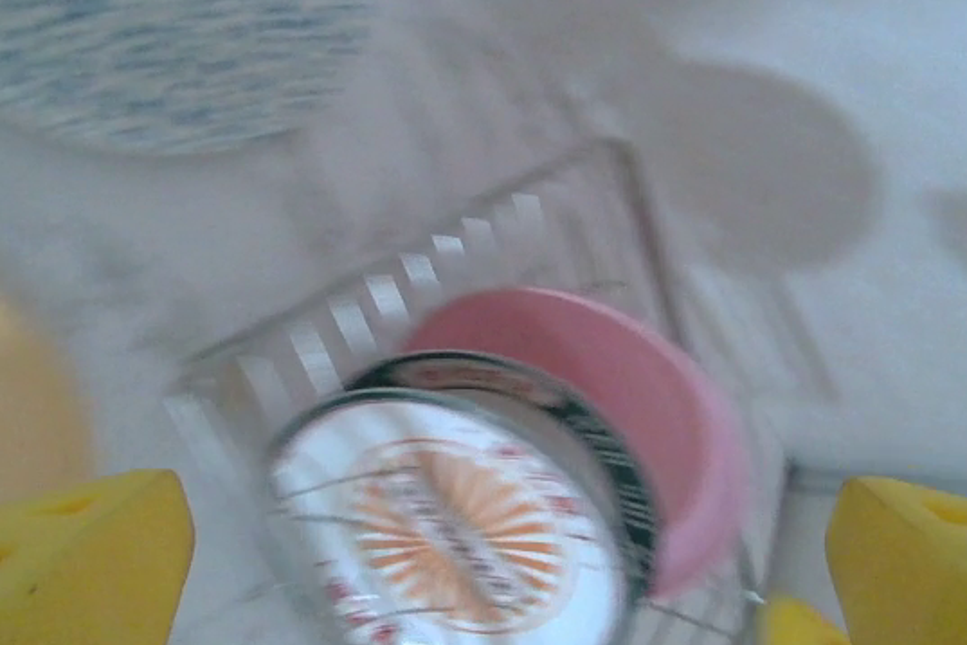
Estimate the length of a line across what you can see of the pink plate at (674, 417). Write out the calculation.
Physical size: about 17.5 cm
Opposite edges: (482, 292), (736, 538)
Apparent size = sqrt((736 - 482)^2 + (538 - 292)^2) = 354 px
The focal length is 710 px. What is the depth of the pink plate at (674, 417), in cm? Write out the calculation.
Distance = focal length * physical size / apparent size = 710 * 17.5 / 354 = 35.1 cm
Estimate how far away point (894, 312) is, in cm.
63.6
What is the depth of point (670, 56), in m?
0.513
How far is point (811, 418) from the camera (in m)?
0.839
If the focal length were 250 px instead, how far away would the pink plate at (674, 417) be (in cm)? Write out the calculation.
Distance = focal length * physical size / apparent size = 250 * 17.5 / 354 = 12.4 cm
